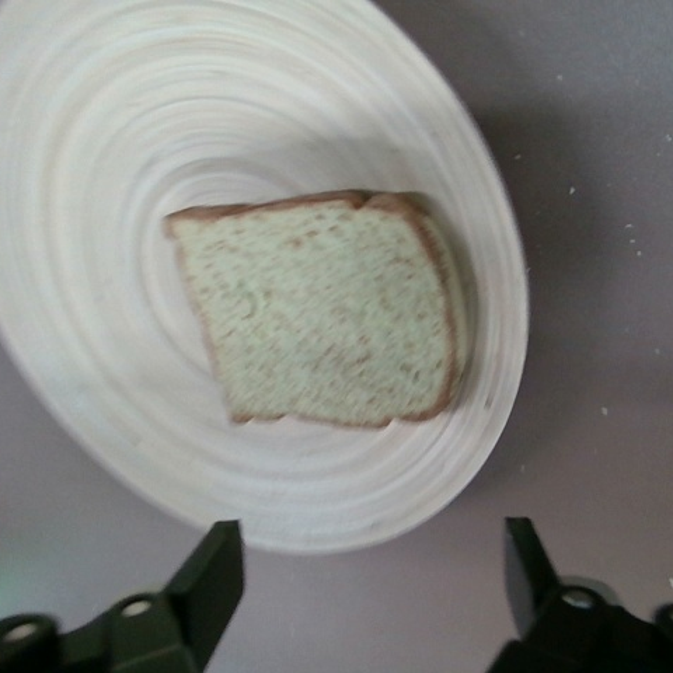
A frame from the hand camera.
Q: Forward gap along the gripper's pointing direction between gripper tips and the plate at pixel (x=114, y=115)? I need it in cm. A rough figure will do.
A: 11 centimetres
Q: Determine the left-right offset of the plate from the fingertips. I need it in cm. A rough figure will do.
A: 13 centimetres left
